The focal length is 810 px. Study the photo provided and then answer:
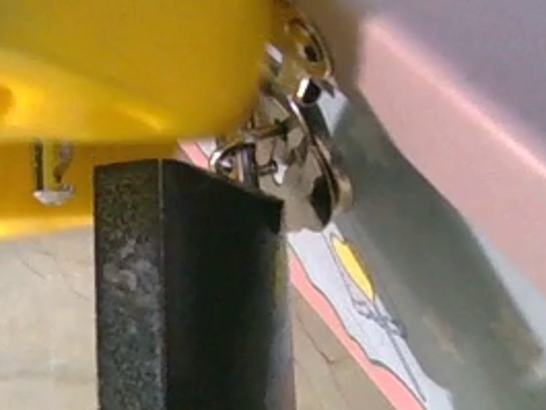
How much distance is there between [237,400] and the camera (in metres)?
0.076

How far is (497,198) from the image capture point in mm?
63

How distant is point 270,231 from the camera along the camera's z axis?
83mm

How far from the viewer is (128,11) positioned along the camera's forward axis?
0.184 feet

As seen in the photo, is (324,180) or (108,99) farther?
(324,180)

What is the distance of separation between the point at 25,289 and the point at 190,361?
11.9cm

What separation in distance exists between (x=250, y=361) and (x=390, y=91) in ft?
0.093

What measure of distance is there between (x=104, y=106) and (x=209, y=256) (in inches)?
0.85

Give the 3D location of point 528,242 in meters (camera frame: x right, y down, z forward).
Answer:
(0.019, 0.003, 0.062)

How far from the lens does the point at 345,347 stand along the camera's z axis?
14.9cm

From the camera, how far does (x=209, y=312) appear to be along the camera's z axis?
0.073 metres

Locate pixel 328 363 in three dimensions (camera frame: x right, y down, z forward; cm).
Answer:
(1.0, 2.9, 15.1)

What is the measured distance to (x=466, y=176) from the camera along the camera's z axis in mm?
65

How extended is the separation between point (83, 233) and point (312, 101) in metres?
0.111

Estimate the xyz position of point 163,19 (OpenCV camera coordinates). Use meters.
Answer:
(-0.008, -0.014, 0.060)

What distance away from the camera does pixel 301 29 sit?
0.079 meters

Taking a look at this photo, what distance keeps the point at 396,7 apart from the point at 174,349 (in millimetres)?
34

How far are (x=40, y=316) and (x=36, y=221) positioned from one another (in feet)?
0.266

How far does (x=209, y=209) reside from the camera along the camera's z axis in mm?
75

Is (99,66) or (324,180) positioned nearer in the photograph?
(99,66)
